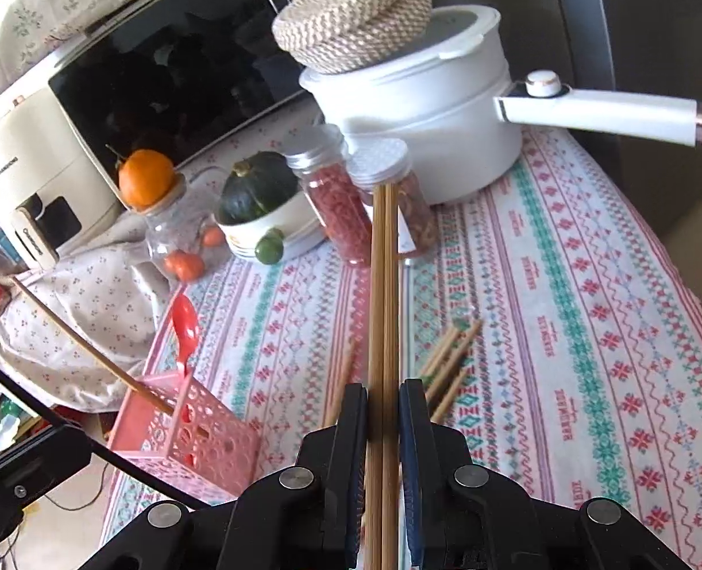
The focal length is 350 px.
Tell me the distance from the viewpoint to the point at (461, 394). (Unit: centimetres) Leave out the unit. 30.7
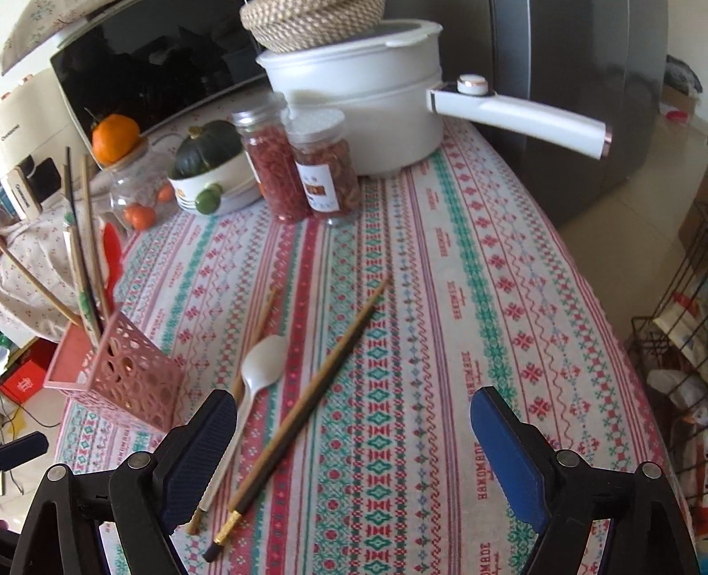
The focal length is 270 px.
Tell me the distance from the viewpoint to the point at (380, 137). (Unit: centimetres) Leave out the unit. 34.3
